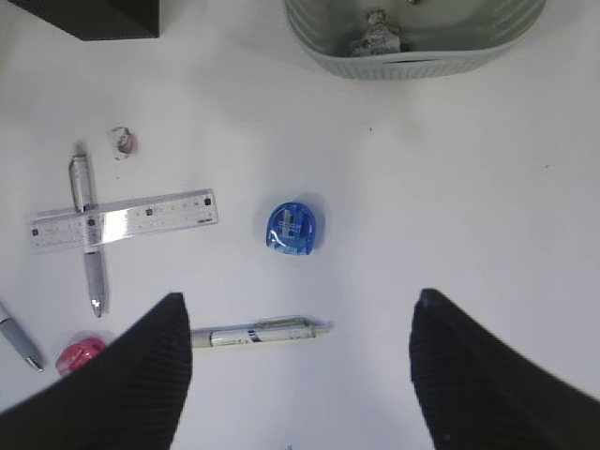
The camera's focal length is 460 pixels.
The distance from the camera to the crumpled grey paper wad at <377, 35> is 0.339 metres.
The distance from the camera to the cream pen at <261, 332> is 0.363 metres.
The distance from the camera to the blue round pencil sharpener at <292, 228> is 0.349 metres.
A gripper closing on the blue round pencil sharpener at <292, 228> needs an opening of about 0.037 metres.
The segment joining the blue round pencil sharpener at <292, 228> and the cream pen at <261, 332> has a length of 0.088 metres.
